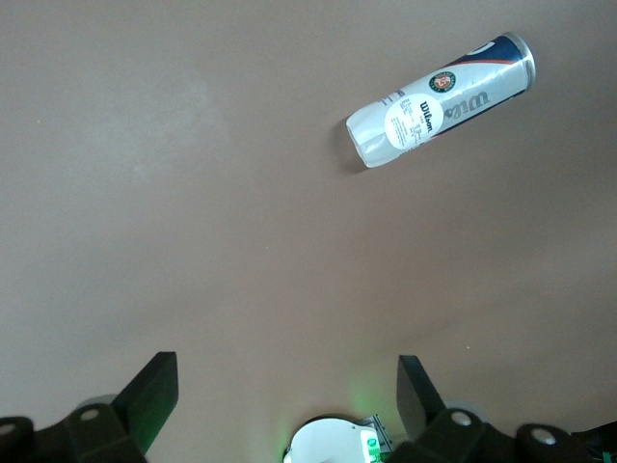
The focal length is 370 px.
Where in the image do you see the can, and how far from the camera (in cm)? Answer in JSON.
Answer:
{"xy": [439, 101], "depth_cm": 42.7}

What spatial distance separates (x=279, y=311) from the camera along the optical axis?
603 mm

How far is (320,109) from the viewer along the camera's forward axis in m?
0.497

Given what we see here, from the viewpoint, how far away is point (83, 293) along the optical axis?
58.4cm

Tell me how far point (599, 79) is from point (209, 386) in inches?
29.56

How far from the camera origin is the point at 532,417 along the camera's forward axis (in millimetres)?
697

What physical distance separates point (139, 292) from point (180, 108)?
291 mm

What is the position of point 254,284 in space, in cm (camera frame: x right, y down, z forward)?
(-8.8, 7.6, 58.5)

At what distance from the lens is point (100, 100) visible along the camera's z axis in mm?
486

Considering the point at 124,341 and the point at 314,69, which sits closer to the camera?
the point at 314,69

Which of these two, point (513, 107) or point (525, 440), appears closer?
point (525, 440)

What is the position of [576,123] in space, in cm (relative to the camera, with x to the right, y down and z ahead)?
(36.6, -15.4, 51.2)

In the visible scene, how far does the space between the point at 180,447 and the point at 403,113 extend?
2.306 ft

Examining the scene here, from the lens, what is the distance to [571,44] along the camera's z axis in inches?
18.80

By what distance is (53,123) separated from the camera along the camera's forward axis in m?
0.494

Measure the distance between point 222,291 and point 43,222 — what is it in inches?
10.90

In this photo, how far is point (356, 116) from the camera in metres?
0.459

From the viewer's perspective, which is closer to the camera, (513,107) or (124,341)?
(513,107)
